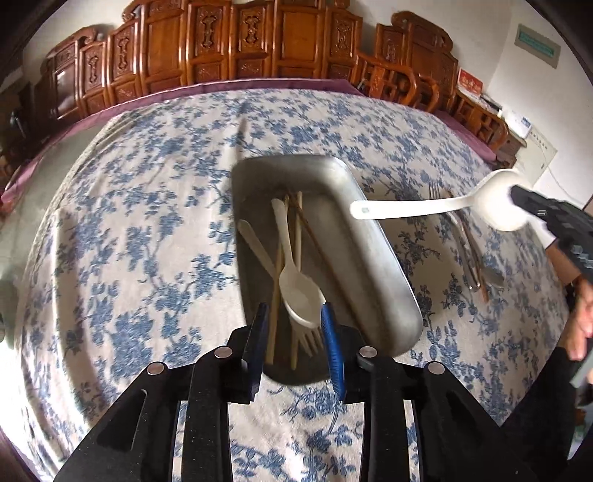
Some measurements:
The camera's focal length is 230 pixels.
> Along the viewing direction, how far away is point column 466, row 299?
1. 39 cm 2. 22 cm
2.
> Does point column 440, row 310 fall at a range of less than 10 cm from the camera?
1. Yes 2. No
2.
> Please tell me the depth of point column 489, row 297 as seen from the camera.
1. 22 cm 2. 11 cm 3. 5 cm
1.
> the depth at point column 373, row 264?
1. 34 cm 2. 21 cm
2.
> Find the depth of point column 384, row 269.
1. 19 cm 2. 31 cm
1.
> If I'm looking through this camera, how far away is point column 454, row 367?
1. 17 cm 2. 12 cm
1.
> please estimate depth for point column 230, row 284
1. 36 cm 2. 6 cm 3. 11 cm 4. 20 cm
4.
